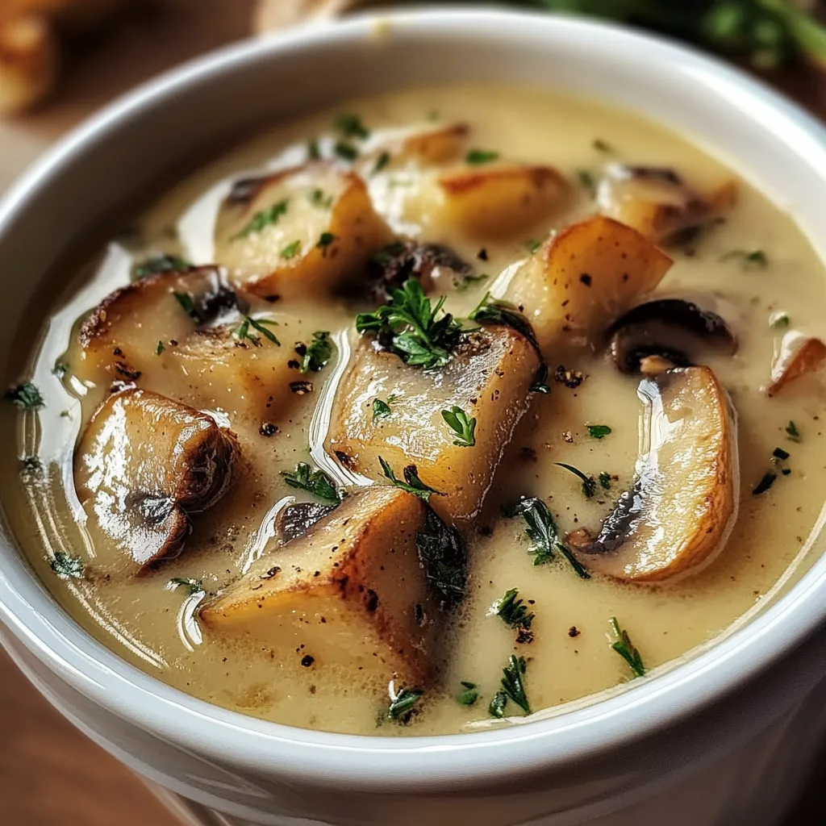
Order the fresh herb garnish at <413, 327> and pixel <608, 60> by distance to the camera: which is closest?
The fresh herb garnish at <413, 327> is nearer.
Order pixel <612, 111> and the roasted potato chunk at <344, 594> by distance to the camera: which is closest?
The roasted potato chunk at <344, 594> is nearer.
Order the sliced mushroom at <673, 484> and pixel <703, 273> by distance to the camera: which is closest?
The sliced mushroom at <673, 484> is nearer.
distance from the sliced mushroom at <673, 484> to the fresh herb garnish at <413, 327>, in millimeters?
About 43 mm, straight-line.
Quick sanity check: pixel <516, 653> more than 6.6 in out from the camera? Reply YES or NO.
YES.
